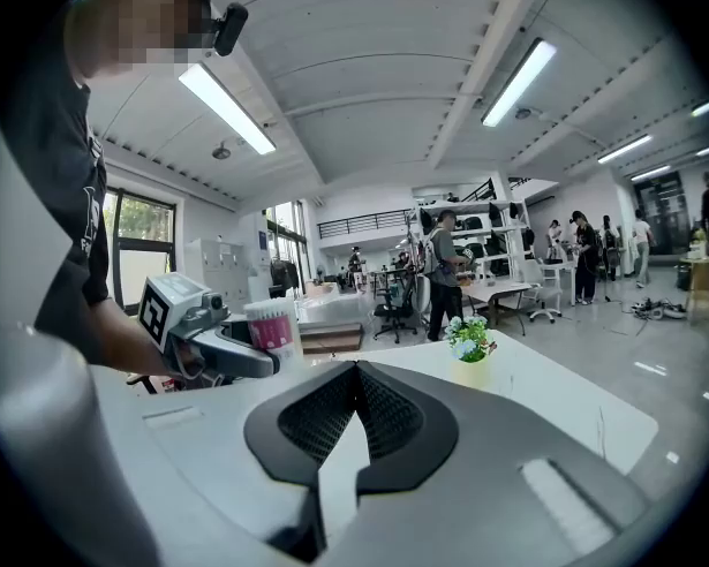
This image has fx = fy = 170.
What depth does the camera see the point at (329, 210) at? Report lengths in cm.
Roughly 464.0 cm.
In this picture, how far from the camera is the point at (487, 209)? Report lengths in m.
Roughly 2.279 m.
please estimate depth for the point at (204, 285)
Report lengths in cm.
Roughly 186.6 cm.
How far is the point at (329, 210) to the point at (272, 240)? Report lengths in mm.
Roughly 1779 mm.
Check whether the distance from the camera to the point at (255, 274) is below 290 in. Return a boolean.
True
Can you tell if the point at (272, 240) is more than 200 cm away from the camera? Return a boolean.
True
